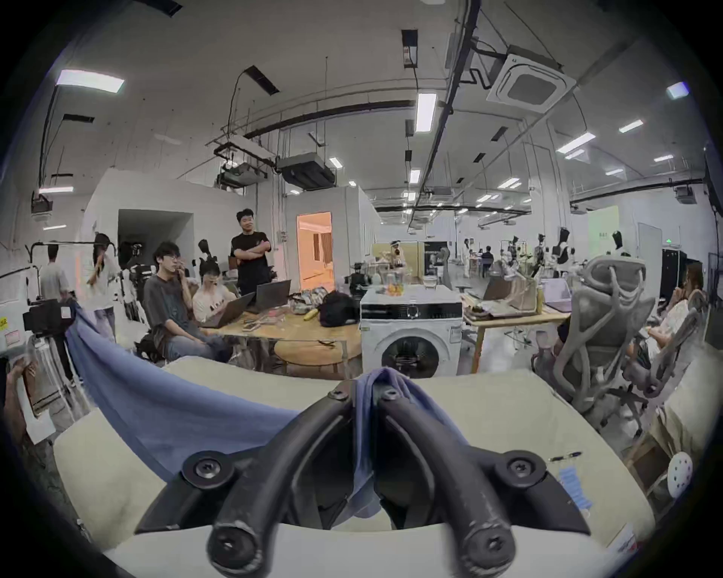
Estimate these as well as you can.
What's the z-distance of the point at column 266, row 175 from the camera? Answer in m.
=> 5.229 m.
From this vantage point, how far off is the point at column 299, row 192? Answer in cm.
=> It's 601.5 cm away.
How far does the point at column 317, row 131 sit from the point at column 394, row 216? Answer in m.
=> It comes to 4.250 m.
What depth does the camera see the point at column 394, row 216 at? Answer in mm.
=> Around 7948 mm.
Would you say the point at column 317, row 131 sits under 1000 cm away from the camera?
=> Yes
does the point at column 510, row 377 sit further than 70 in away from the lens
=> No
